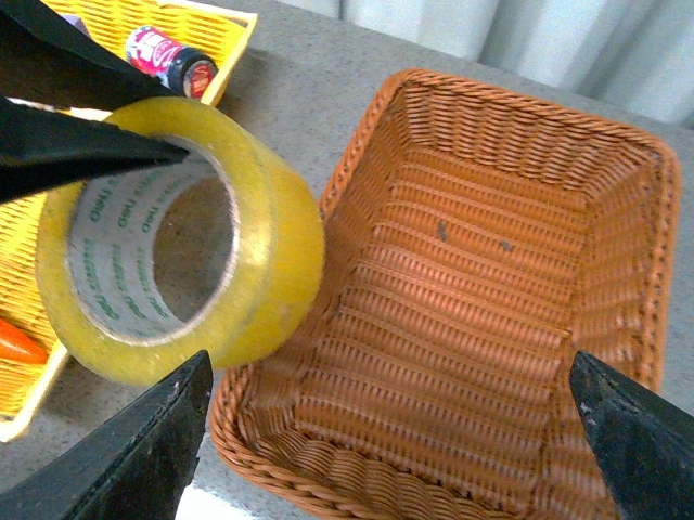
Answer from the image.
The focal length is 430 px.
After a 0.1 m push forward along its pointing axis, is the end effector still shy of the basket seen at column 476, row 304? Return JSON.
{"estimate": true}
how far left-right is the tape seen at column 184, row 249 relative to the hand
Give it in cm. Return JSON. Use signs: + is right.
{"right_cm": -14.9}
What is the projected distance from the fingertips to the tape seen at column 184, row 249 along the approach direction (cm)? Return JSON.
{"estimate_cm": 25.2}
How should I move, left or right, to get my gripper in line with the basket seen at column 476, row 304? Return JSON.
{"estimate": "right"}
